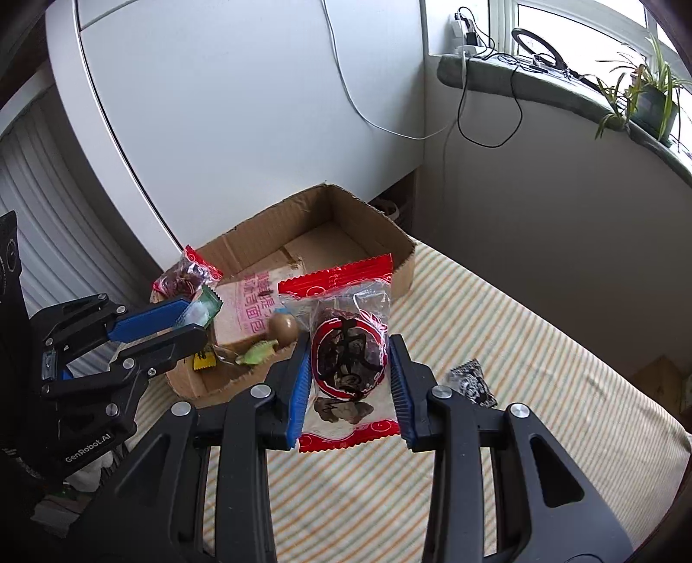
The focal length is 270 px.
the surface at x=487, y=148 vs the surface at x=321, y=485 farther	the surface at x=487, y=148
the surface at x=444, y=126 depth value	54.3 cm
nearer of the surface at x=531, y=224 and the surface at x=194, y=344	the surface at x=194, y=344
the surface at x=324, y=302 distance from viewpoint	11.0 cm
lens-to-surface at x=375, y=392 distance	10.0 cm
3D distance between the surface at x=324, y=302 and the surface at x=194, y=344	7.8 cm
